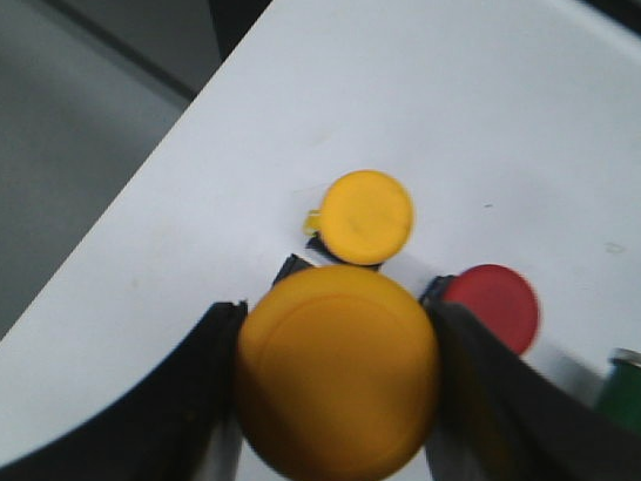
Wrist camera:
closest to lens, the spot at (231, 334) or the spot at (580, 277): the spot at (231, 334)
closest to lens, the spot at (402, 18) or the spot at (90, 384): the spot at (90, 384)
viewer distance to the spot at (457, 146): 0.309 meters
the spot at (125, 208) z-depth: 0.292 meters
sensor-to-spot at (560, 114) distance: 0.314 meters
direct distance the spot at (125, 208)–the spot at (457, 146): 0.177 meters
